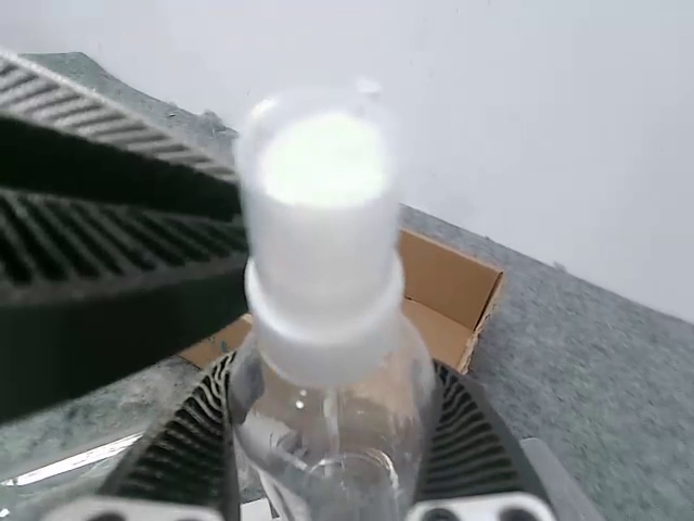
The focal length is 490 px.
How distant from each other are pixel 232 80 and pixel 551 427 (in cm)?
48.8

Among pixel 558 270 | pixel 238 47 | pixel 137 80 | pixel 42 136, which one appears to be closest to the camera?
pixel 42 136

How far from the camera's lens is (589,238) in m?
0.449

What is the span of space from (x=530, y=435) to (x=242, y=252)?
25.0cm

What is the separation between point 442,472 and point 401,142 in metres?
0.445

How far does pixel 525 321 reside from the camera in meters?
0.383

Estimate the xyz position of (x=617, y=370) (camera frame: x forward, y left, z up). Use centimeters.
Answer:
(35.5, -18.8, -7.9)

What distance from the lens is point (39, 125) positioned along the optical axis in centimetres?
7.2

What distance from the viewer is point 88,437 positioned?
23.4 cm

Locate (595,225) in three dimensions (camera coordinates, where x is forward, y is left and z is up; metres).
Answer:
(0.442, -0.215, 0.032)

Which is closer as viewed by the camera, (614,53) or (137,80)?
(614,53)

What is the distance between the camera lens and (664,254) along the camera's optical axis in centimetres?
42.5

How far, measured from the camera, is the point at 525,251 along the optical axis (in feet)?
1.586

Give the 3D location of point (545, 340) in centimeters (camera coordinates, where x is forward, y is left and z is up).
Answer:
(37.0, -14.2, -6.0)

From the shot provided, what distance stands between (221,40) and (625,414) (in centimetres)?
52.7

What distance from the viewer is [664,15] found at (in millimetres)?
354

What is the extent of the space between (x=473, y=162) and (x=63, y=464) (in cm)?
39.7

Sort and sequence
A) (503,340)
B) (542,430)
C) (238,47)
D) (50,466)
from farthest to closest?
(238,47) > (503,340) > (542,430) > (50,466)

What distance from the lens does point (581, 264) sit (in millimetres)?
462

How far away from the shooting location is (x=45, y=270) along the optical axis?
0.061 meters

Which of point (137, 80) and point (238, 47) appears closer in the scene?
point (238, 47)

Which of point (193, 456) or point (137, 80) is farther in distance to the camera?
point (137, 80)

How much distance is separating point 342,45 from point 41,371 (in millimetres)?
481
